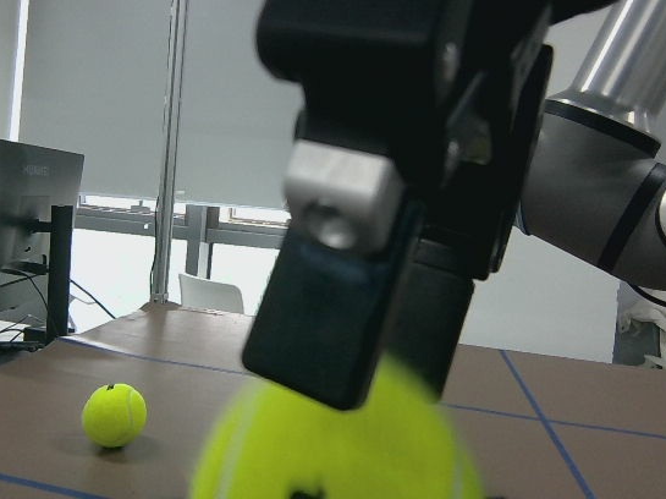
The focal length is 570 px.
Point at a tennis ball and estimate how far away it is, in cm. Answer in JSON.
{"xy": [115, 407], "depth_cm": 61.6}
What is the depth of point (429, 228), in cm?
18.8
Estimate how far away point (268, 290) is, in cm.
9.9
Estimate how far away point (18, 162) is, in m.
1.044
